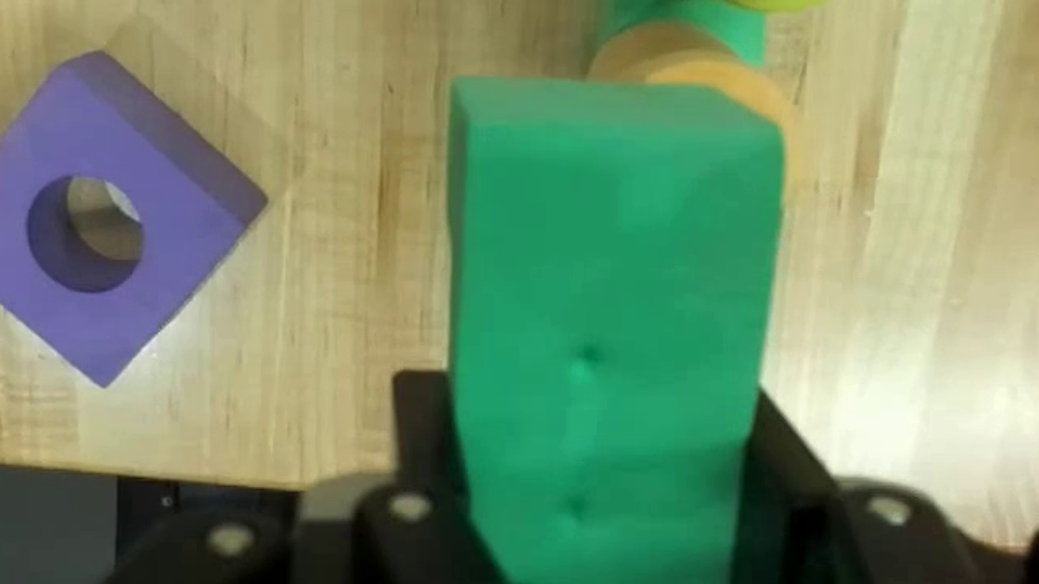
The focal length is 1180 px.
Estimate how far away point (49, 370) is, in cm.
43.1
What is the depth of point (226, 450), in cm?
43.1
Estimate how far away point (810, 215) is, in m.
0.378
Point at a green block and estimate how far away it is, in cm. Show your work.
Position in the image: (612, 176)
Opposite edges: (452, 379), (755, 391)
Apparent span = √((755 − 452)² + (391 − 379)²) = 303 px
Physical span ≈ 3.7 cm
Depth = focal length × physical span ÷ apparent span = 1180 × 3.7 ÷ 303 = 14.4 cm
